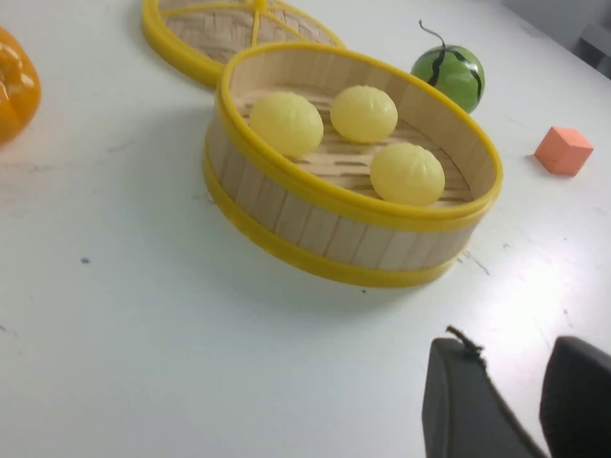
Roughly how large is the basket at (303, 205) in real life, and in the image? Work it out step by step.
Physical size ≈ 19.5 cm
Edges: (214, 114), (479, 220)
Size in pixels = √((479 − 214)² + (220 − 114)²) = 285 px
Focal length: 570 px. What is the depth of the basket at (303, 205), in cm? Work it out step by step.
Depth = focal length × physical size ÷ size in pixels = 570 × 19.5 ÷ 285 = 39.0 cm
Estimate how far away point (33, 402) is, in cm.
26.8
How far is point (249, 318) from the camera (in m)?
0.342
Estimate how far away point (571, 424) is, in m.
0.103
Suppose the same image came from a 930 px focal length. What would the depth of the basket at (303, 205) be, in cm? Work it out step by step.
Depth = focal length × physical size ÷ size in pixels = 930 × 19.5 ÷ 285 = 63.6 cm
